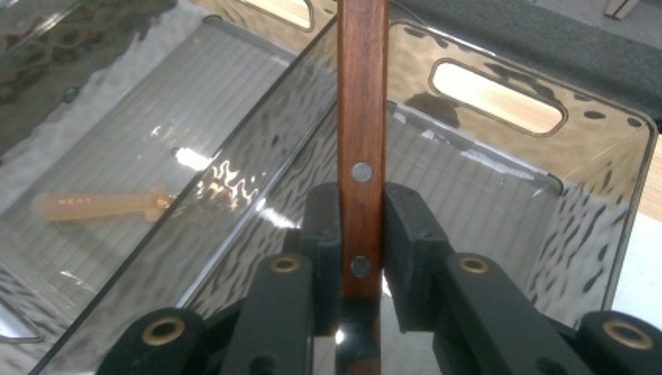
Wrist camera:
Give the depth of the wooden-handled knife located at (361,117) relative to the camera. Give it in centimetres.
8 centimetres
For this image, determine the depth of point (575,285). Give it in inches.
7 inches
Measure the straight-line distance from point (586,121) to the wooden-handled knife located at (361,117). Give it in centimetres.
18 centimetres
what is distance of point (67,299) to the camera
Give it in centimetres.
22 centimetres
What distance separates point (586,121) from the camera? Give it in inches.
8 inches
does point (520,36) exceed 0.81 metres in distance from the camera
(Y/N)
Y
